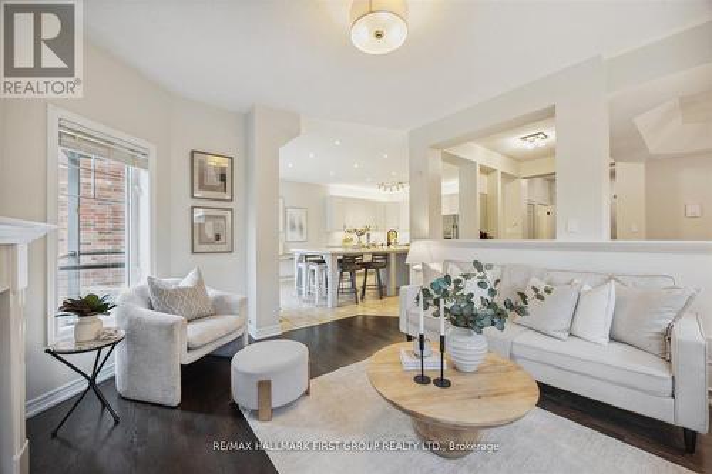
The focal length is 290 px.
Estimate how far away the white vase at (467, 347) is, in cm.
159.7
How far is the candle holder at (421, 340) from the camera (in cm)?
153.0
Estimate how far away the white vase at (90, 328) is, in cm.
187.2
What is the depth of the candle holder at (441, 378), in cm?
149.6
